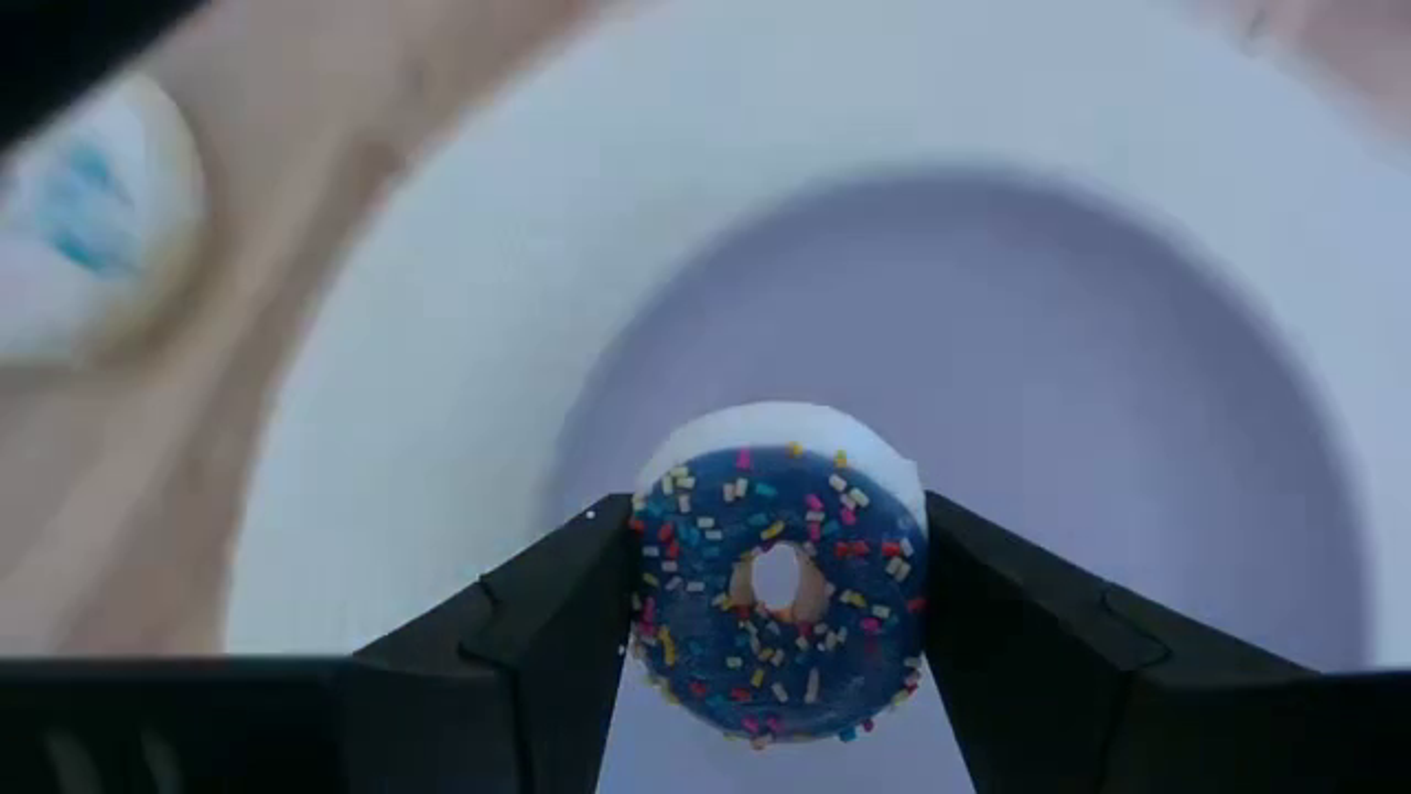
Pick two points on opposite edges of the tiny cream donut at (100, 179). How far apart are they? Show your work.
True size ≈ 6.3 cm
Edges: (102, 91), (102, 351)
Size in the image = 351 − 91 = 260 px
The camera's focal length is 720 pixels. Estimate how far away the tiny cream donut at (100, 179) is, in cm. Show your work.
Distance = focal length × true size / size in the image = 720 × 6.3 / 260 = 17.4 cm
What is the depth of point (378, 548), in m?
0.166
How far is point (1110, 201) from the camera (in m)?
0.191
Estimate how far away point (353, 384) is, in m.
0.168
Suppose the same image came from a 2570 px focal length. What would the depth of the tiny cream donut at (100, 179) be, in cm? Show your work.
Distance = focal length × true size / size in the image = 2570 × 6.3 / 260 = 62.3 cm
